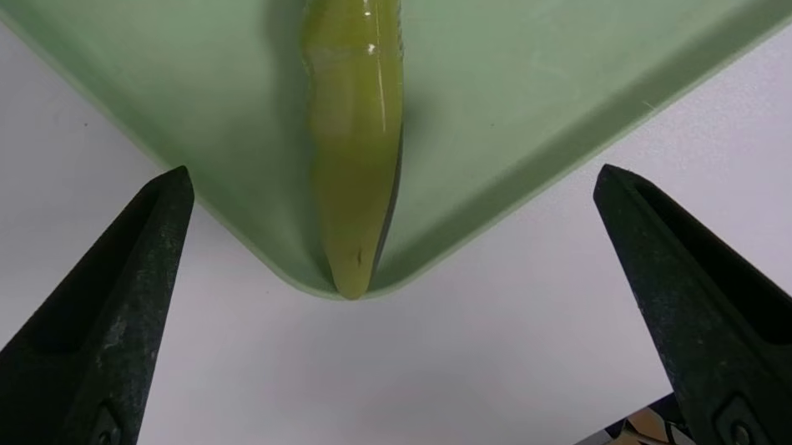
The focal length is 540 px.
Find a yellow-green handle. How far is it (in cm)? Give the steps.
Pixel: (353, 51)
Edges: (309, 118), (401, 114)
Span in pixels = √((401 - 309)² + (118 - 114)²) = 92 px
True span ≈ 2.6 cm
Distance from the camera = focal length × true span / span in pixels = 540 × 2.6 / 92 = 15.3 cm
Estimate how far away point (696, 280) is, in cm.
8.5
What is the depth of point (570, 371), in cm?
23.7
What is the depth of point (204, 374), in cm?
22.9
